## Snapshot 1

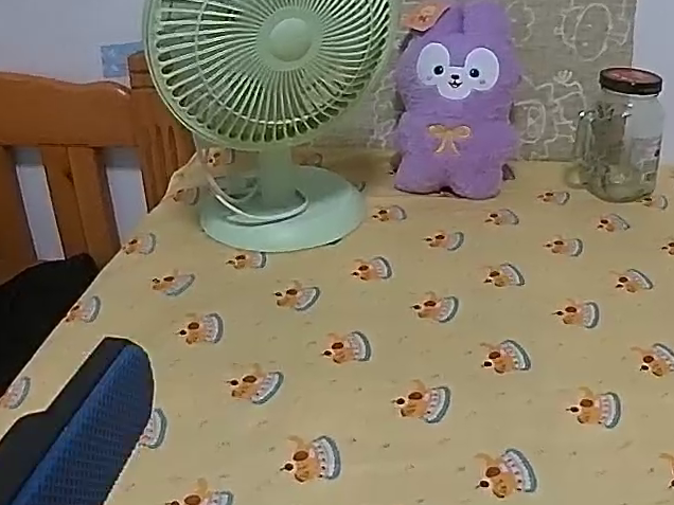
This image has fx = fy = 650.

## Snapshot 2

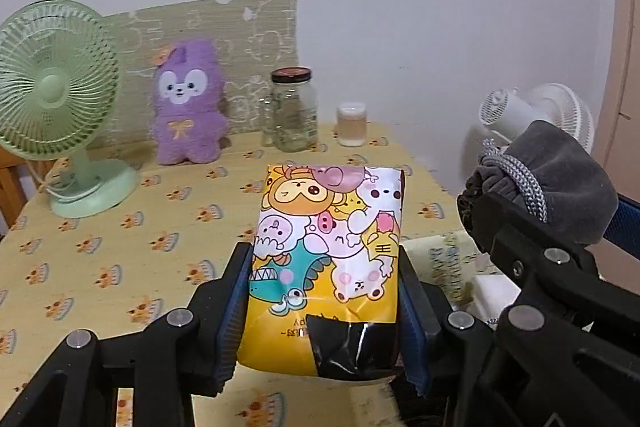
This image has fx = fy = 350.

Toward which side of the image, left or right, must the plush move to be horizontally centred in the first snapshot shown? Left.
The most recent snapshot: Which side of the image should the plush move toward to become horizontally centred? Right.
